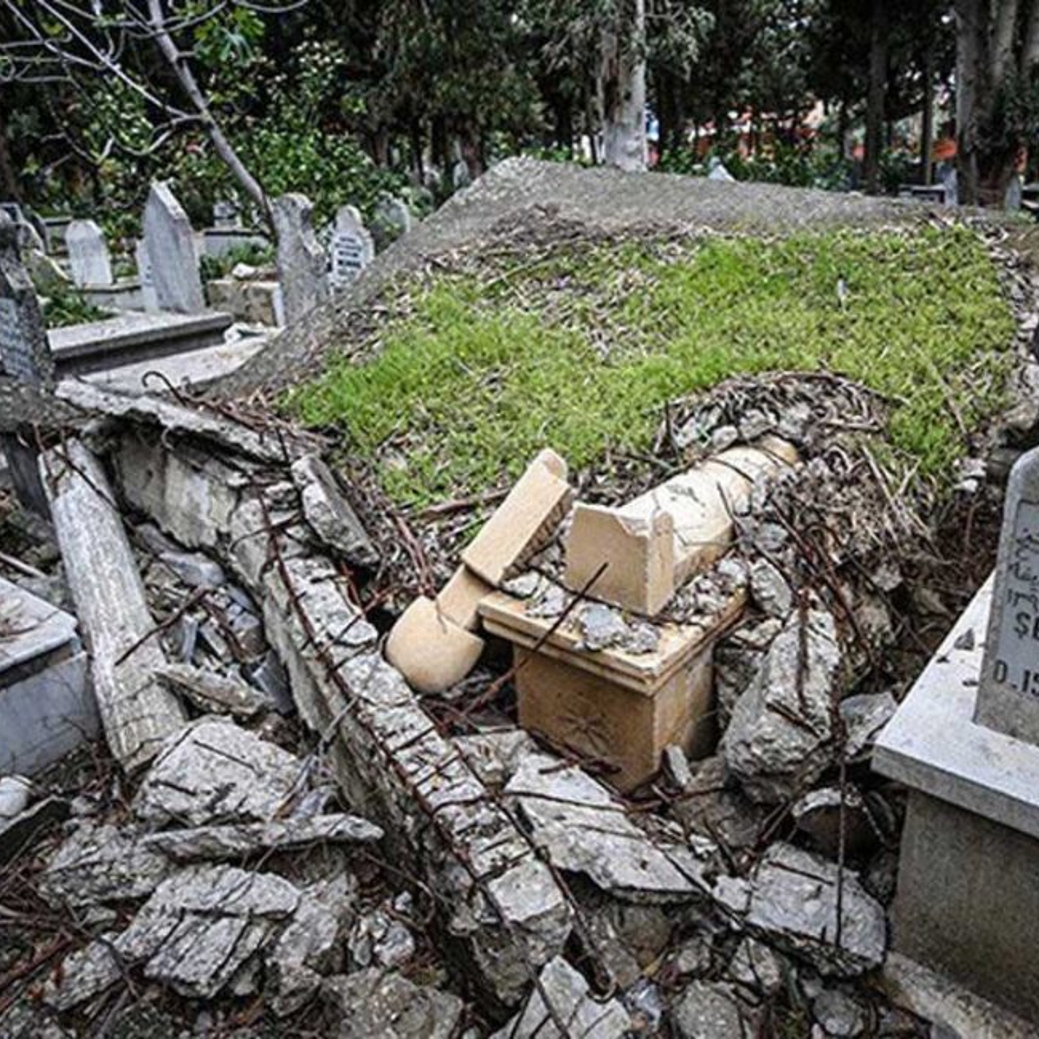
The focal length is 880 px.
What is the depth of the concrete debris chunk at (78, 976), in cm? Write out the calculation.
Opposite edges: (43, 1002), (116, 952)
Physical span: about 24.0 cm
Span in the image = sqrt((116 - 43)^2 + (1002 - 952)^2) = 88 px
Depth = focal length * physical span / span in the image = 880 * 24.0 / 88 = 240.0 cm
